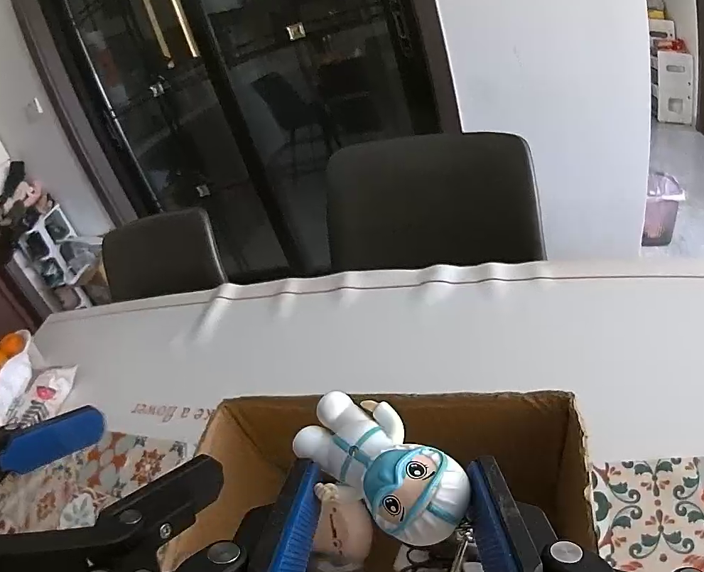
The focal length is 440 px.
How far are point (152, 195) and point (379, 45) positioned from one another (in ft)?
4.14

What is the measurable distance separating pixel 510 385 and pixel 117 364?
619mm

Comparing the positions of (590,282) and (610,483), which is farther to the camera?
(590,282)

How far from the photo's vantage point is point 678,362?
36.2 cm

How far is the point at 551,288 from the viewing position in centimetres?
50.6

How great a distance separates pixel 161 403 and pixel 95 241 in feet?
5.64

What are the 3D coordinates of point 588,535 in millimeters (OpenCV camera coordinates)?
(107, 110, 153)

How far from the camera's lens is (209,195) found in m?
1.87

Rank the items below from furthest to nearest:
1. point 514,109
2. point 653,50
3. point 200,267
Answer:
point 653,50, point 514,109, point 200,267

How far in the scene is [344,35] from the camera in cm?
127.1

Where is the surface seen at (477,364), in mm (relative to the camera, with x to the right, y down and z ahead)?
(133, 82, 448)

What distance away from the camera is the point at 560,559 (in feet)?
0.20

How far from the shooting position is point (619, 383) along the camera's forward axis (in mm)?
371

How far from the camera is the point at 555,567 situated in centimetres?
6.0

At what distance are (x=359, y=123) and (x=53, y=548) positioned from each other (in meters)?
1.52

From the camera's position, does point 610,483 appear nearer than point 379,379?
Yes

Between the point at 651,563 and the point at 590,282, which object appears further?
the point at 590,282

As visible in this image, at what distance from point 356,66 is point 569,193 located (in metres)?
0.81

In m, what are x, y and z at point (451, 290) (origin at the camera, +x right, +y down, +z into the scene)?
(0.128, 0.004, 0.556)

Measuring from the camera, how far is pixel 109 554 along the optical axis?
85 mm

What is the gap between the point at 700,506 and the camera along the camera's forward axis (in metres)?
0.24

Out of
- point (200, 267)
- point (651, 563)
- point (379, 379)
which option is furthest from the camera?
point (200, 267)

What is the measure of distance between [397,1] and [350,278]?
1003 millimetres
